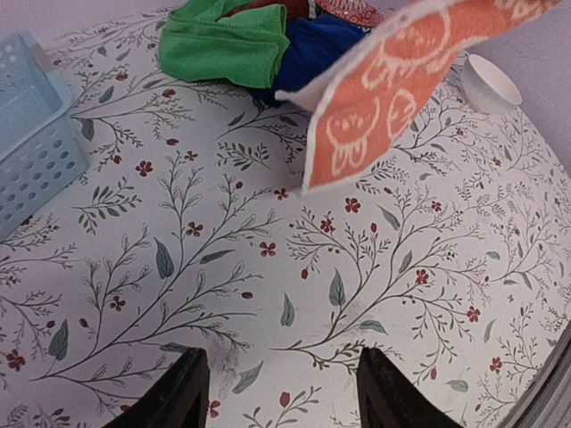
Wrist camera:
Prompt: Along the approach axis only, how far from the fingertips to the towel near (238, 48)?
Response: 242 millimeters

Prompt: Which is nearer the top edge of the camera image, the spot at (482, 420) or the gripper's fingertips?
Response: the gripper's fingertips

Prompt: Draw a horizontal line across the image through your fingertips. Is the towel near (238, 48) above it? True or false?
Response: true

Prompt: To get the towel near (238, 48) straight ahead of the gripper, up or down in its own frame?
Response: up

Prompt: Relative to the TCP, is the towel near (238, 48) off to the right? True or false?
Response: false

